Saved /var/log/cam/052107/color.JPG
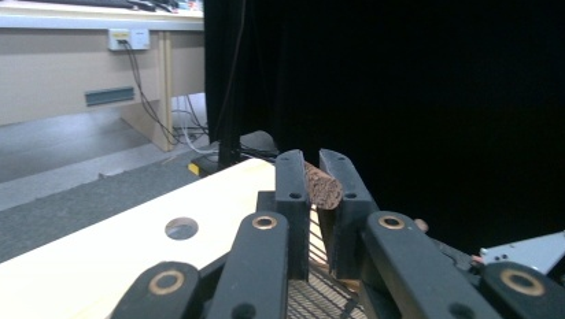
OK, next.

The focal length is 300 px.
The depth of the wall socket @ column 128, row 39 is one hundred thirty-one centimetres.
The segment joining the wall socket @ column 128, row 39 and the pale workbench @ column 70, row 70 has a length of twenty-seven centimetres.
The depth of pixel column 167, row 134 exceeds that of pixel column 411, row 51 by fifty-nine centimetres.
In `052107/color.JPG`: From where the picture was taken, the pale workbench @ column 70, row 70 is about one hundred twenty-two centimetres away.
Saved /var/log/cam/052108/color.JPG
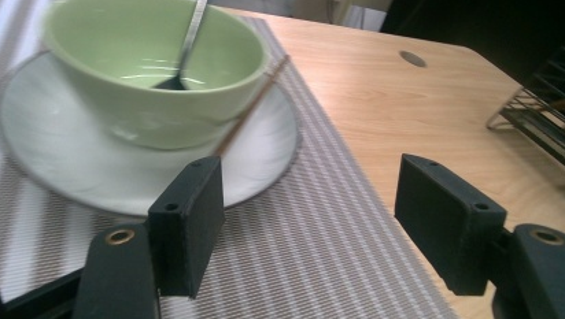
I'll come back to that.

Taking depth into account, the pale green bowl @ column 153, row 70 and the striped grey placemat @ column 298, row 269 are seventeen centimetres apart.
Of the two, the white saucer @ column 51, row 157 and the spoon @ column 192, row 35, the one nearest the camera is the white saucer.
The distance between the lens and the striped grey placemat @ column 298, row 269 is eighteen centimetres.
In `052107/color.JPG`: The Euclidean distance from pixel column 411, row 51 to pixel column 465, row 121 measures thirty-two centimetres.
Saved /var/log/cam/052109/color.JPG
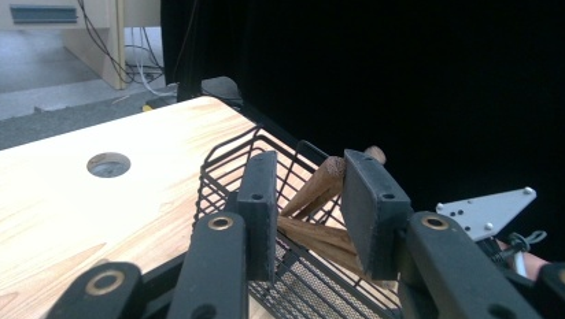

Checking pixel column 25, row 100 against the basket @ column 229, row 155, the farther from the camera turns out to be pixel column 25, row 100.
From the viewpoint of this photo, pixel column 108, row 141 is forty-one centimetres away.
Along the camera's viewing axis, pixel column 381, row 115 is one hundred nineteen centimetres out.
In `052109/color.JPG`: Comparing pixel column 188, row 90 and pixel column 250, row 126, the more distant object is pixel column 188, row 90.
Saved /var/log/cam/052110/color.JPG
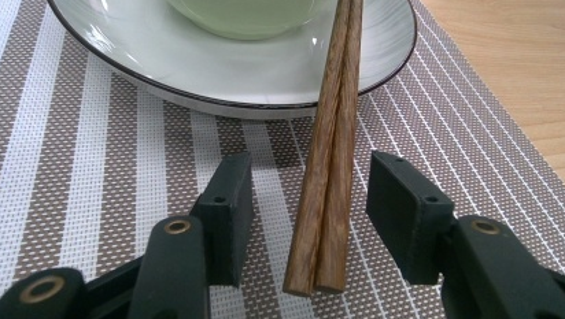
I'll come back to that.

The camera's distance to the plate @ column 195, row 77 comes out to fourteen centimetres.
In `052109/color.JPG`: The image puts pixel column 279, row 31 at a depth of one hundred thirty-six centimetres.
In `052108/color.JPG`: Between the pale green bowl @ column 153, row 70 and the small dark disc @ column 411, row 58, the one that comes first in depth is the pale green bowl.
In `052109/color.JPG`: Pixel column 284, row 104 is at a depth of one hundred forty-eight centimetres.
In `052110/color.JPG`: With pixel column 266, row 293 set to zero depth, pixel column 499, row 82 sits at ten centimetres.
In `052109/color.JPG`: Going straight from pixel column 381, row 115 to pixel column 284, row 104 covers forty-nine centimetres.
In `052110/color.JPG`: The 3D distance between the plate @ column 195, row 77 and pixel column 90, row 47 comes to four centimetres.
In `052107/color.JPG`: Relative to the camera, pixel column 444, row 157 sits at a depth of one hundred fourteen centimetres.
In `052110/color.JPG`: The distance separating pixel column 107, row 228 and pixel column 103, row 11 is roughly eleven centimetres.
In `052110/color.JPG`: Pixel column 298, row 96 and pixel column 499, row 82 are fifteen centimetres apart.
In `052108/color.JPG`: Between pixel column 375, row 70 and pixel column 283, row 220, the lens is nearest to pixel column 283, row 220.
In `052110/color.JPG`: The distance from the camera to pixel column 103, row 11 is fourteen centimetres.
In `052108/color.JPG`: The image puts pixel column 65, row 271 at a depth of fourteen centimetres.
